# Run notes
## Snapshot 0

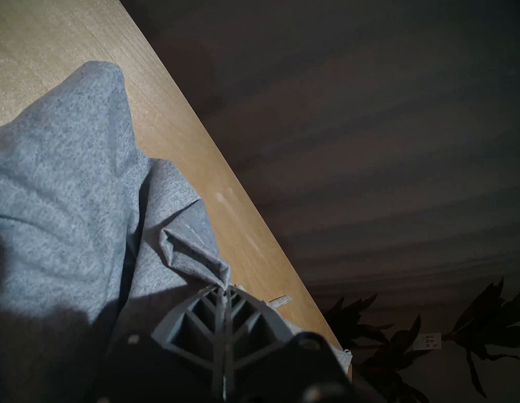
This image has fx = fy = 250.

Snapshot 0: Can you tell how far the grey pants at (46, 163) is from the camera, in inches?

roughly 3.5 in

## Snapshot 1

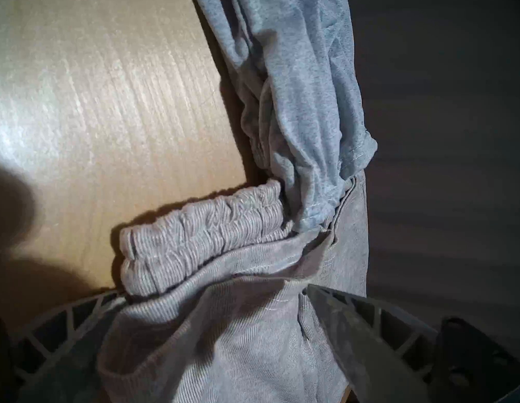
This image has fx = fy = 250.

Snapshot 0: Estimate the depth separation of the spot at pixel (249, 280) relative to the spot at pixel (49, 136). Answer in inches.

roughly 6.7 in

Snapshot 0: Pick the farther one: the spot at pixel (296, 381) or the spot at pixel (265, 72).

the spot at pixel (265, 72)

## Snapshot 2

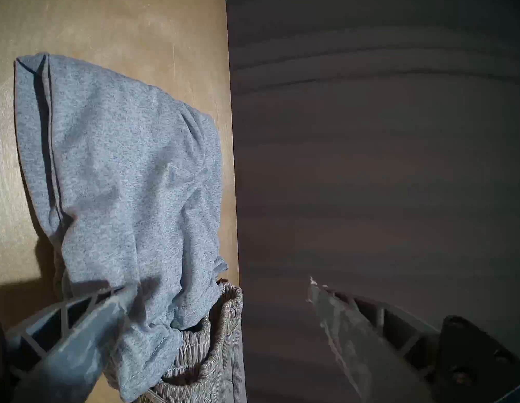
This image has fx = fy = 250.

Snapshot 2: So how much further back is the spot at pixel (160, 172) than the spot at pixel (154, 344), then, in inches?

roughly 1.6 in

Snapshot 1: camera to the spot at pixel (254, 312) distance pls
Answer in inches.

roughly 5.5 in

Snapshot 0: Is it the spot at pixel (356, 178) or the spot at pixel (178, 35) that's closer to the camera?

the spot at pixel (178, 35)

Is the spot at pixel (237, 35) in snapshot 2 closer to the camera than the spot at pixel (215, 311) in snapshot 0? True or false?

false

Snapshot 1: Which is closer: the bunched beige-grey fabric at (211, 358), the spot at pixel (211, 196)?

the bunched beige-grey fabric at (211, 358)

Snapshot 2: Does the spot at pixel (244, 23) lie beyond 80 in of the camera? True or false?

false

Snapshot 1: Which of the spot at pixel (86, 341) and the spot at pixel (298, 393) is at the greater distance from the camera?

the spot at pixel (298, 393)

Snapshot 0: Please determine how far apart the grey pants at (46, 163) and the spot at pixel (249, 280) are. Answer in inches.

roughly 8.4 in

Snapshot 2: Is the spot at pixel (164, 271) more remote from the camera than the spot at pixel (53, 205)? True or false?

true

